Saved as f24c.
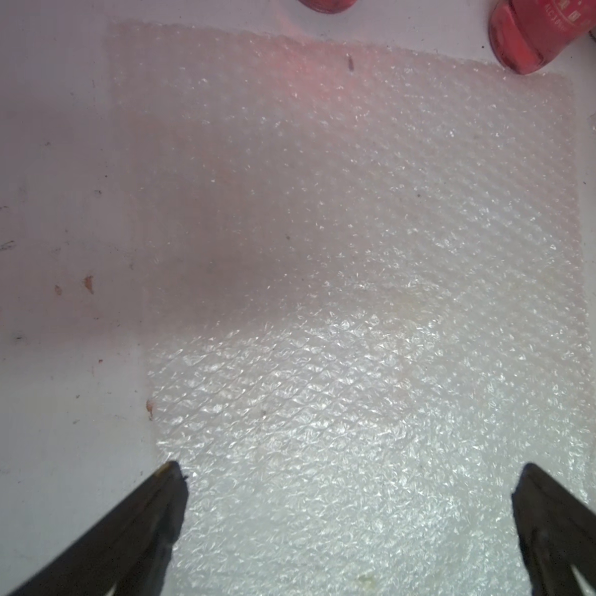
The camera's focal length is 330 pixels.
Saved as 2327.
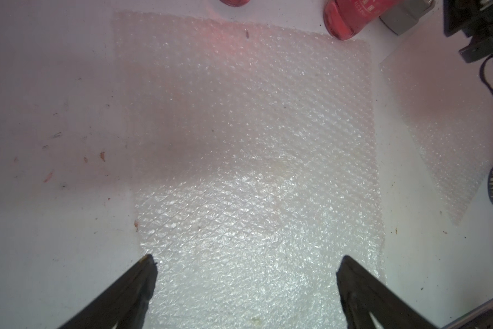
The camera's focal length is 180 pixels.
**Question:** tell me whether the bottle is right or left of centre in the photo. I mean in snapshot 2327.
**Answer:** right

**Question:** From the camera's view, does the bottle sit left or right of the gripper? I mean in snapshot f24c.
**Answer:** right

